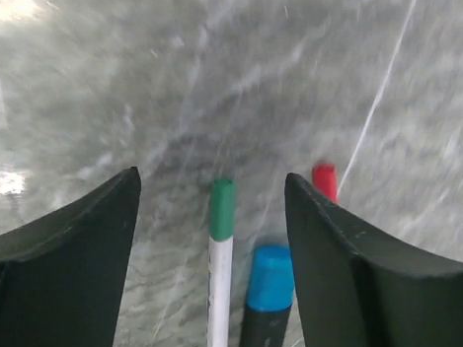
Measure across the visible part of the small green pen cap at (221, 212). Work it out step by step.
Actual span: about 3.3 cm
Opposite edges: (221, 241), (223, 179)
Span in pixels = sqrt((223 - 221)^2 + (241 - 179)^2) = 62 px
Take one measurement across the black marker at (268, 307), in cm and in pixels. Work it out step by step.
Actual span: about 2.5 cm
Opposite edges: (245, 304), (289, 311)
Span in pixels = sqrt((289 - 245)^2 + (311 - 304)^2) = 45 px
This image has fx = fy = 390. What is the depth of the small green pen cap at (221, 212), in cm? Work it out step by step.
Distance from the camera = focal length * actual span / span in pixels = 390 * 3.3 / 62 = 20.8 cm
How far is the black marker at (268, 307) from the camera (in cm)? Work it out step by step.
Distance from the camera = focal length * actual span / span in pixels = 390 * 2.5 / 45 = 21.7 cm
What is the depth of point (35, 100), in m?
0.166
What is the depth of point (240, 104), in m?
0.196
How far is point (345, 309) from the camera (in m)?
0.074
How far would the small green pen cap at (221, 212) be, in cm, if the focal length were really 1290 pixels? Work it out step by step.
Distance from the camera = focal length * actual span / span in pixels = 1290 * 3.3 / 62 = 68.7 cm
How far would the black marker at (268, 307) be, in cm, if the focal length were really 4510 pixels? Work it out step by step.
Distance from the camera = focal length * actual span / span in pixels = 4510 * 2.5 / 45 = 250.6 cm
